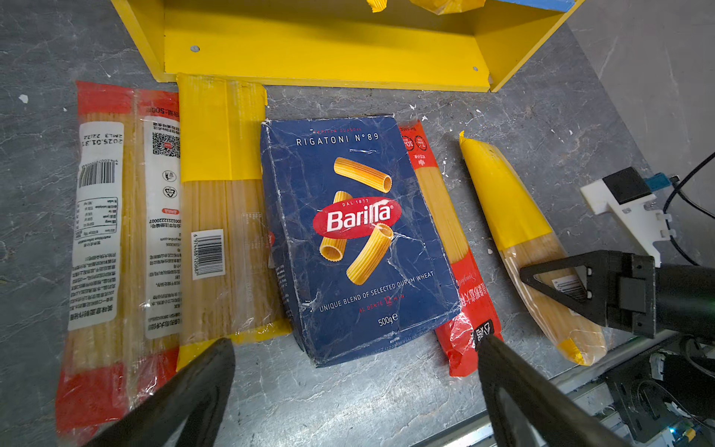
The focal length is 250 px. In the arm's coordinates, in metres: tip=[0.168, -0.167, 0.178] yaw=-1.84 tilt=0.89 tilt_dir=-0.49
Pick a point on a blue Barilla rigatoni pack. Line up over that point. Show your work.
Blue Barilla rigatoni pack: at (355, 232)
Where the gripper would land: (318, 343)
Offset right in the picture: about 0.030 m
Offset up in the picture: about 0.085 m
Picture right, in the arm's axes = (cos(yaw), sin(yaw)) = (cos(-1.84), sin(-1.84)) = (-0.266, -0.964)
Picture up, in the arm's axes = (-sin(yaw), cos(yaw)) = (0.964, -0.266)
Move = offset right * picture right + offset up * picture up = 0.030 * (-0.266, -0.964) + 0.085 * (0.964, -0.266) = (0.074, -0.052) m
Target = tip + move = (0.168, -0.167) + (0.074, -0.052) = (0.242, -0.219) m
Length of the move = sqrt(0.074^2 + (-0.052)^2) = 0.090 m
Lined up before the move (within 0.02 m)? 0.090 >= 0.02, so no
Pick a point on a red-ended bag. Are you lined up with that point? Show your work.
Red-ended bag: at (97, 232)
Where the gripper would land: (318, 343)
Offset right in the picture: about -0.174 m
Offset up in the picture: about 0.075 m
Picture right, in the arm's axes = (cos(yaw), sin(yaw)) = (cos(-1.84), sin(-1.84)) = (-0.266, -0.964)
Picture up, in the arm's axes = (-sin(yaw), cos(yaw)) = (0.964, -0.266)
Move = offset right * picture right + offset up * picture up = -0.174 * (-0.266, -0.964) + 0.075 * (0.964, -0.266) = (0.119, 0.148) m
Target = tip + move = (0.168, -0.167) + (0.119, 0.148) = (0.287, -0.019) m
Length of the move = sqrt(0.119^2 + 0.148^2) = 0.190 m
Lined up (within 0.02 m)? 0.190 >= 0.02, so no
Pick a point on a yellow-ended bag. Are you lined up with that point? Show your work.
Yellow-ended bag: at (224, 194)
Where the gripper would land: (318, 343)
Offset right in the picture: about -0.090 m
Offset up in the picture: about 0.119 m
Picture right, in the arm's axes = (cos(yaw), sin(yaw)) = (cos(-1.84), sin(-1.84)) = (-0.266, -0.964)
Picture up, in the arm's axes = (-sin(yaw), cos(yaw)) = (0.964, -0.266)
Move = offset right * picture right + offset up * picture up = -0.090 * (-0.266, -0.964) + 0.119 * (0.964, -0.266) = (0.139, 0.055) m
Target = tip + move = (0.168, -0.167) + (0.139, 0.055) = (0.307, -0.112) m
Length of the move = sqrt(0.139^2 + 0.055^2) = 0.149 m
Lined up (within 0.02 m)? 0.149 >= 0.02, so no
